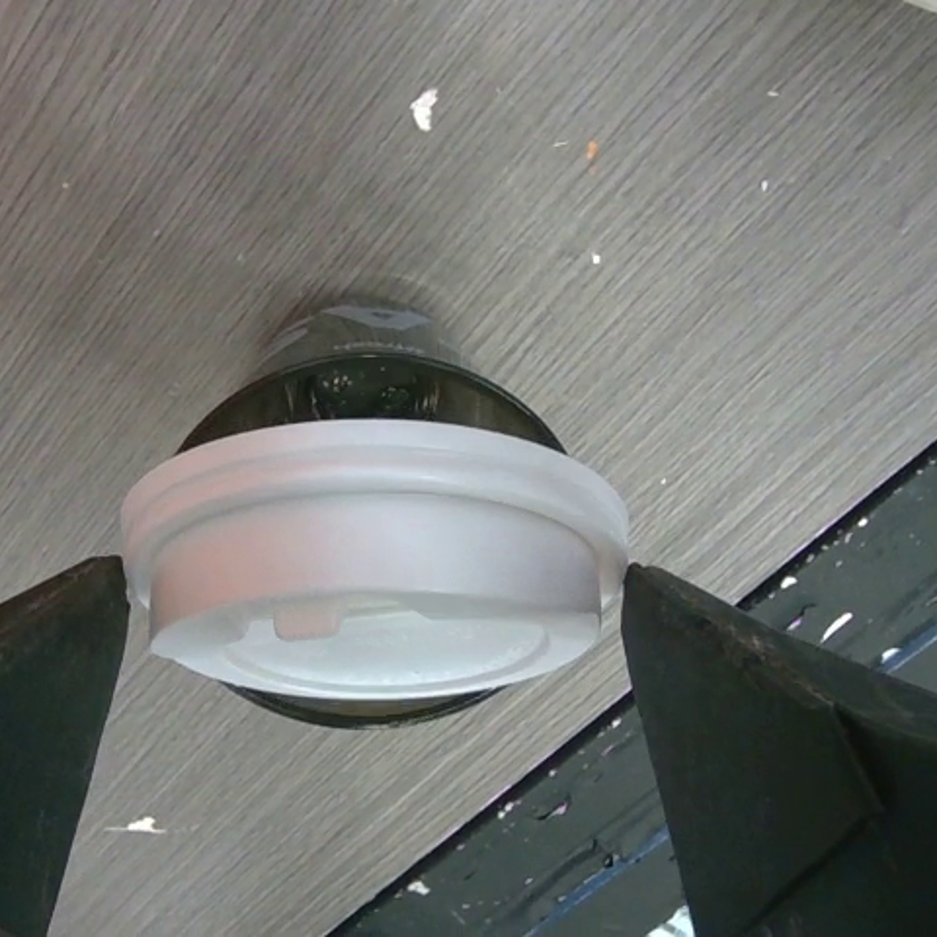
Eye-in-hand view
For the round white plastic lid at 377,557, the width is 0.082 m.
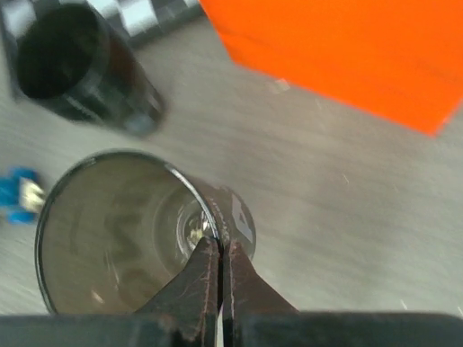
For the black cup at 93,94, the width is 0.081 m.
